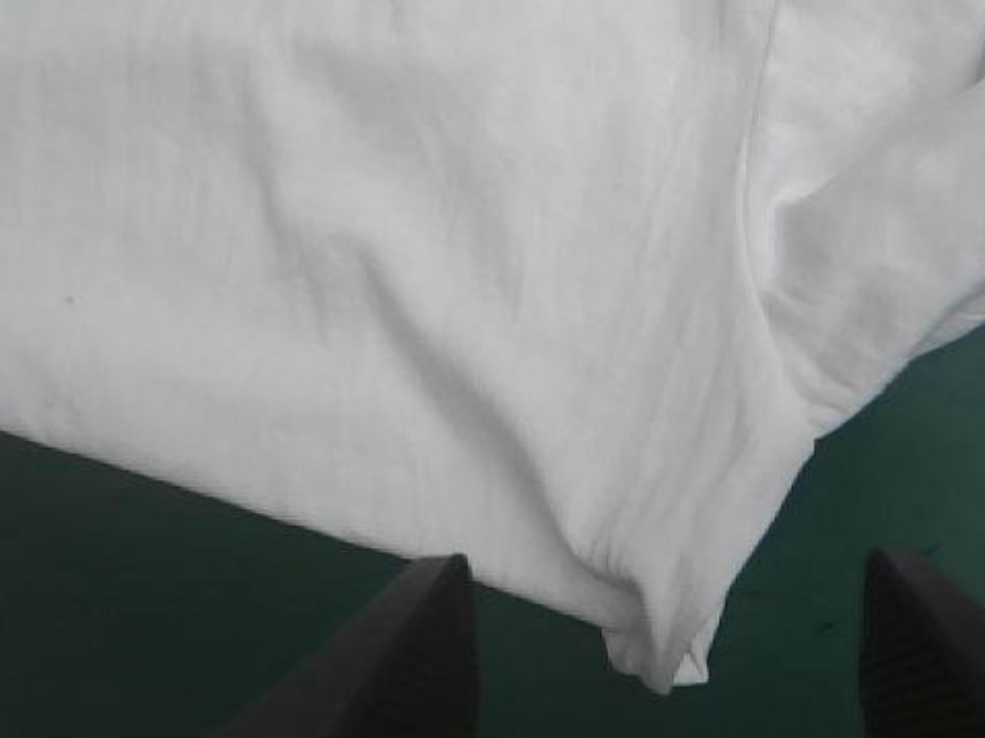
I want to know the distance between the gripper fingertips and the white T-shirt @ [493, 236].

6.3 inches.

